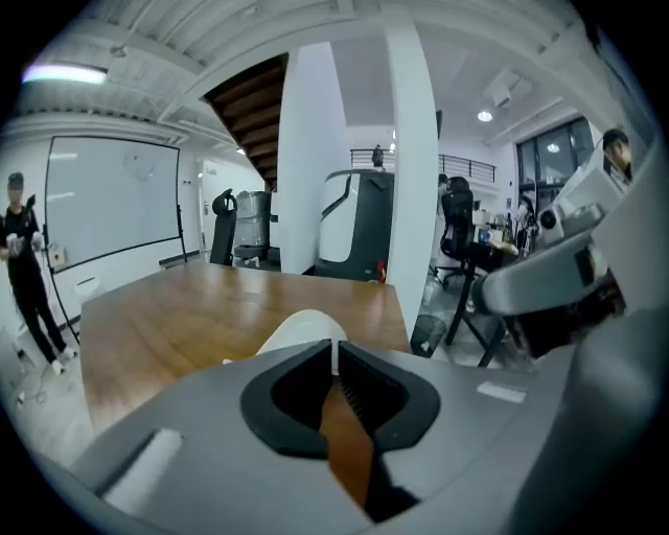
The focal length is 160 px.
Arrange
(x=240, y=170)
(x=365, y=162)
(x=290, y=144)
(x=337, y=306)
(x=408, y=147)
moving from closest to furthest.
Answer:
1. (x=337, y=306)
2. (x=408, y=147)
3. (x=290, y=144)
4. (x=240, y=170)
5. (x=365, y=162)

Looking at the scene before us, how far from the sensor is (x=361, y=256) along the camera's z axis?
131.8 cm

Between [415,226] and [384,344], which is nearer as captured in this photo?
[384,344]

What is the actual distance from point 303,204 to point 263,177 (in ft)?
6.91

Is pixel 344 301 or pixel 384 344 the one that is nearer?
pixel 384 344

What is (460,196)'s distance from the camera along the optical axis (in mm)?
1253

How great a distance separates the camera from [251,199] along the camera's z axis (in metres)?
2.10

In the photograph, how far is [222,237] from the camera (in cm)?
90.2

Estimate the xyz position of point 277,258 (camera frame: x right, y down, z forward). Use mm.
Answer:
(-771, -88, 2056)

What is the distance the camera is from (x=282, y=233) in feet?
3.97

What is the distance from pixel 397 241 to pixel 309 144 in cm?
120.6

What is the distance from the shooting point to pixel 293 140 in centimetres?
102.2

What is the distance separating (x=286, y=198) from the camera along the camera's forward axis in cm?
111.3

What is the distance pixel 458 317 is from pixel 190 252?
4280mm

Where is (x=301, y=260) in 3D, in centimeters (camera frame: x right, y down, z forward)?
(-29.4, -3.9, 138.0)

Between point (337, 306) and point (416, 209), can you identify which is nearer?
point (337, 306)

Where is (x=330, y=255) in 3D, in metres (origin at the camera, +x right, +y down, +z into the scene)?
(-0.035, -0.088, 1.422)

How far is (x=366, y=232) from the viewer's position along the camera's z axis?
125.7cm

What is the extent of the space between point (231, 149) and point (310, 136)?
3.12m

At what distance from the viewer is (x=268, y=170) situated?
8.473 feet

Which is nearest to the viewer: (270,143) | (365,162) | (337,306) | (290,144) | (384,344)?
(384,344)

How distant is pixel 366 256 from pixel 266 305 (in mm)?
1055

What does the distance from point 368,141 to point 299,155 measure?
547.7cm
